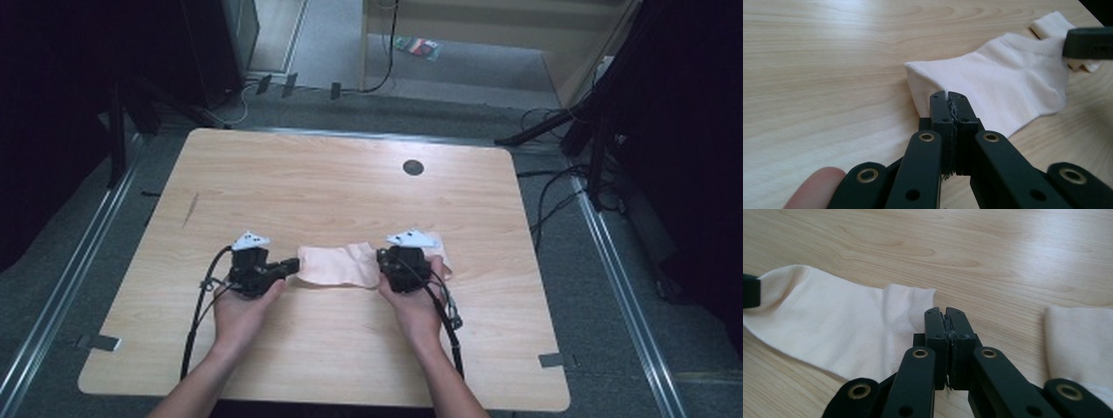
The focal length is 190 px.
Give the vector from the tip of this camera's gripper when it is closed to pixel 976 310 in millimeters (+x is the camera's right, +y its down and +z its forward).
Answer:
(33, -9, 50)

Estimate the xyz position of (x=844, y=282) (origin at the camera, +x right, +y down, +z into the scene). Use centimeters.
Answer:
(-8.2, -3.0, 18.6)

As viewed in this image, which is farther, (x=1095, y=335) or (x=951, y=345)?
(x=1095, y=335)

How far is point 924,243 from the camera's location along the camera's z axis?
0.703 feet

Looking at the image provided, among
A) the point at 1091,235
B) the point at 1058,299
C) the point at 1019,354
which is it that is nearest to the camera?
the point at 1019,354

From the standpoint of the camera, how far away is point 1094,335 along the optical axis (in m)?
0.14

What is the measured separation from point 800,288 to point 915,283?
111mm

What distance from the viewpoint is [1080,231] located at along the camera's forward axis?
8.01 inches

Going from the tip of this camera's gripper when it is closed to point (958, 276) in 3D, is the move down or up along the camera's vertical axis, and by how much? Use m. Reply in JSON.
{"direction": "up", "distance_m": 0.042}

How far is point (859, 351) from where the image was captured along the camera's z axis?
0.14 metres

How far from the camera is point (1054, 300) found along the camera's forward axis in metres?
0.16

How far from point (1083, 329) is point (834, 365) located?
0.19 metres

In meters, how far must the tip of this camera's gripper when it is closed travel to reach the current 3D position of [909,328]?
0.03

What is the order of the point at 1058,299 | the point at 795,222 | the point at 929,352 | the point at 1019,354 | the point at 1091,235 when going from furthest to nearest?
the point at 795,222 → the point at 1091,235 → the point at 1058,299 → the point at 1019,354 → the point at 929,352

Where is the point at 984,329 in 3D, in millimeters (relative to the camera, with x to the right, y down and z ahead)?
(45, 13, 152)

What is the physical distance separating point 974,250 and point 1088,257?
0.357 feet

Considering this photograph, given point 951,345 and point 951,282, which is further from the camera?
point 951,282

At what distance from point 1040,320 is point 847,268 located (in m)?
0.19

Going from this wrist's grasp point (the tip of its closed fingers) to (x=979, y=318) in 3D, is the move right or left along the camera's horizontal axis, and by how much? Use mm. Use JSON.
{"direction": "right", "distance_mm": 34}

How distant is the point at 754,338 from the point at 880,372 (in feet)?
0.43

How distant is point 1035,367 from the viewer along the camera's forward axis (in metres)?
0.13

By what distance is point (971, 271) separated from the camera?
0.612 feet

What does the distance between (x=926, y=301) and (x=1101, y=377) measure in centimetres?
12.9

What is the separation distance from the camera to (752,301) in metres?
0.15

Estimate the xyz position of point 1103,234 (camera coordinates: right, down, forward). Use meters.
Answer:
(0.185, -0.083, 0.199)

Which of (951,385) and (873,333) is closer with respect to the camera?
(951,385)

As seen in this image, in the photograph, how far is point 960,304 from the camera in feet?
0.55
